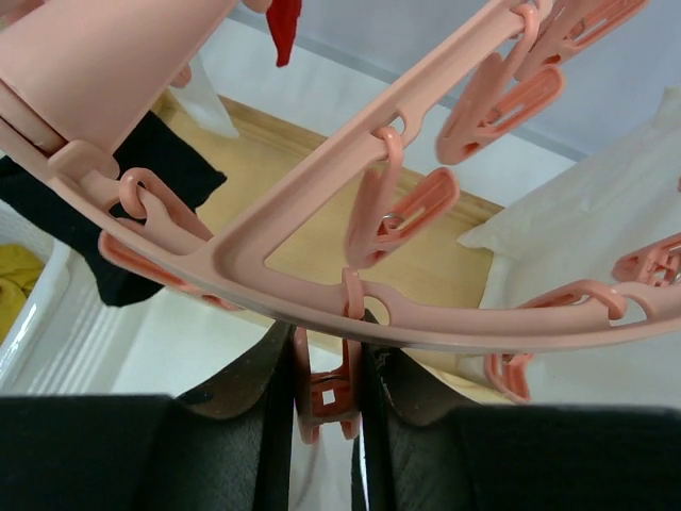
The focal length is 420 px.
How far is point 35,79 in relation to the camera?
0.306 ft

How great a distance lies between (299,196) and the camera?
100 mm

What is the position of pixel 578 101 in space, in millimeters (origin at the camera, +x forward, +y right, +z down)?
(569, 328, -217)

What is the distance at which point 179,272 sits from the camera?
9.4 cm

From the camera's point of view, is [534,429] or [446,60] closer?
[534,429]

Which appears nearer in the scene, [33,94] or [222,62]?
[33,94]

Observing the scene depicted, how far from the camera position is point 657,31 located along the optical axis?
1.505 feet

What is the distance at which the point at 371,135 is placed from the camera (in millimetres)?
102

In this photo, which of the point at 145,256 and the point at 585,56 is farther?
the point at 585,56

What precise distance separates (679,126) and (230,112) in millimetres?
442

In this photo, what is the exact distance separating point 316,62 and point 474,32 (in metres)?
0.551

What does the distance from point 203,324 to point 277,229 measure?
0.409 m

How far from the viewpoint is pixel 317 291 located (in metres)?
0.104

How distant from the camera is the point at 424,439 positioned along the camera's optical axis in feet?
0.159

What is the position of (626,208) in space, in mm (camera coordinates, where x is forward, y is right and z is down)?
(332, 230, -41)

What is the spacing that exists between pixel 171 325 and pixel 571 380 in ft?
1.329

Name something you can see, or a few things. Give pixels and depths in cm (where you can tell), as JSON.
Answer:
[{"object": "round pink hanger", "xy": [447, 332]}, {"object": "small pink clip", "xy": [325, 399], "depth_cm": 12.4}]

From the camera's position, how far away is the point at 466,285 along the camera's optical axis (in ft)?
1.754
